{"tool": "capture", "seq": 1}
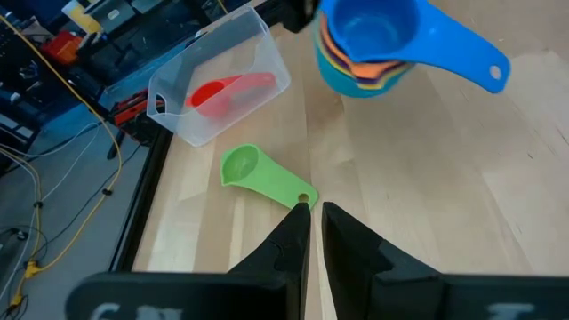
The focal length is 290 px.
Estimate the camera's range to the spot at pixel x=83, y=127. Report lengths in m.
3.23
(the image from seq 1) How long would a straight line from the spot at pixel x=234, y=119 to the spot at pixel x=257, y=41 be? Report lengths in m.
0.21
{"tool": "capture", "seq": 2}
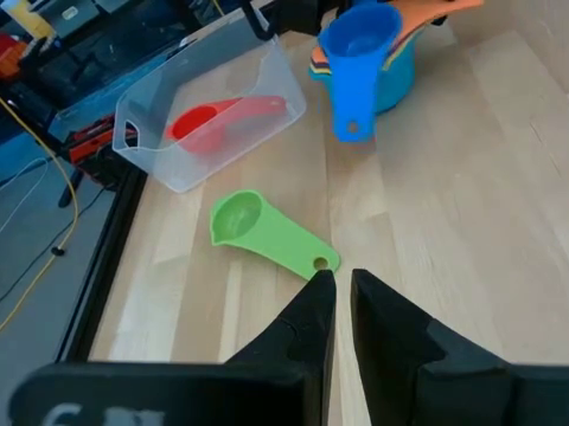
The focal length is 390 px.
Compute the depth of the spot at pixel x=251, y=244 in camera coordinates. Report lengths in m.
0.30
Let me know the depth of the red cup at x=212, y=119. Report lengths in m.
0.37
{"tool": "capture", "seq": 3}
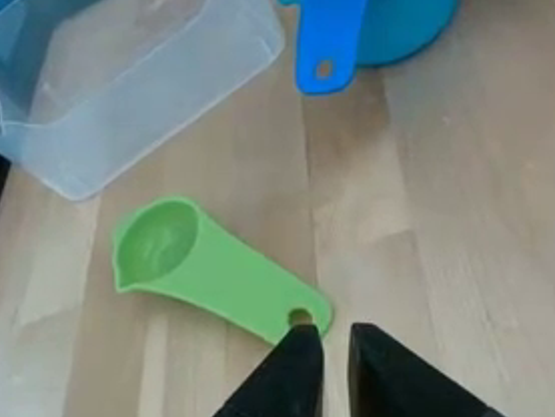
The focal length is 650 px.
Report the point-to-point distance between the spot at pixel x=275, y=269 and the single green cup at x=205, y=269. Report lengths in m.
0.03
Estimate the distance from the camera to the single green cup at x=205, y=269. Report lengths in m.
0.30
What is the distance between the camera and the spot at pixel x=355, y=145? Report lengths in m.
0.33
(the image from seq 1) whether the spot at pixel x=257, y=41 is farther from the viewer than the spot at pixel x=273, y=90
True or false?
true
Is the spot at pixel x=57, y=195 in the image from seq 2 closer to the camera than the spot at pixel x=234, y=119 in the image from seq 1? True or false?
false
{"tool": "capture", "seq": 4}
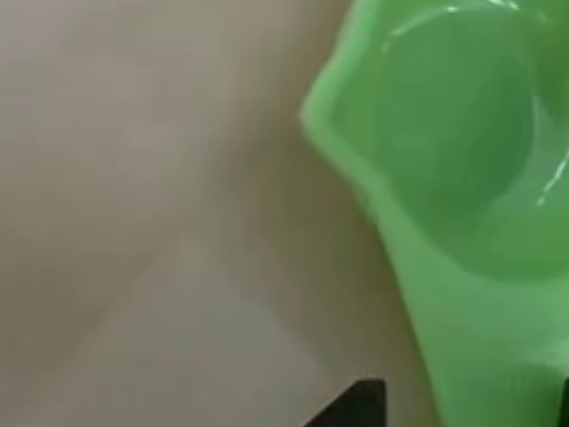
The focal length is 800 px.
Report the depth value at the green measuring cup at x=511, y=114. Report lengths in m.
0.12
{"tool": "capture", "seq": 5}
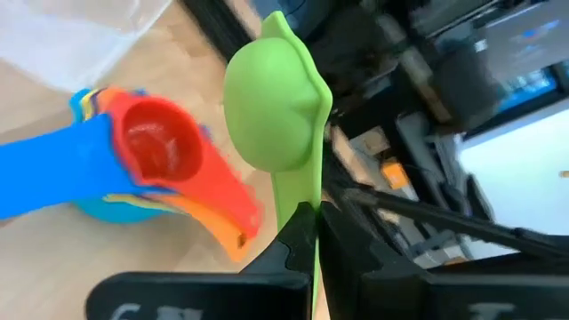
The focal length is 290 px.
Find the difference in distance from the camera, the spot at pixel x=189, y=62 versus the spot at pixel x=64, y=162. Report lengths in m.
0.19
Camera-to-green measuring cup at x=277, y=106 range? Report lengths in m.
0.11
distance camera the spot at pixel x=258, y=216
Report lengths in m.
0.24
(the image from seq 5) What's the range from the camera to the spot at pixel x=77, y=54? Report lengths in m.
0.23
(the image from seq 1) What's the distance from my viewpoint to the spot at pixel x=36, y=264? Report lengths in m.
2.12
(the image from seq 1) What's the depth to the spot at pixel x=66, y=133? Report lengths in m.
3.41
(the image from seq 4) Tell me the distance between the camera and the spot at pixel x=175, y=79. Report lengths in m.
0.12
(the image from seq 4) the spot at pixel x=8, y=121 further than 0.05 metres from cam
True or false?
true
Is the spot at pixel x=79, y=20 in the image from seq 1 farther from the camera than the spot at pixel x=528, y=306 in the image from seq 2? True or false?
true
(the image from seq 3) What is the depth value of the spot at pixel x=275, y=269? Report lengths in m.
0.29
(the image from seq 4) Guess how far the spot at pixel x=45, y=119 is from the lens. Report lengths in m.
0.11
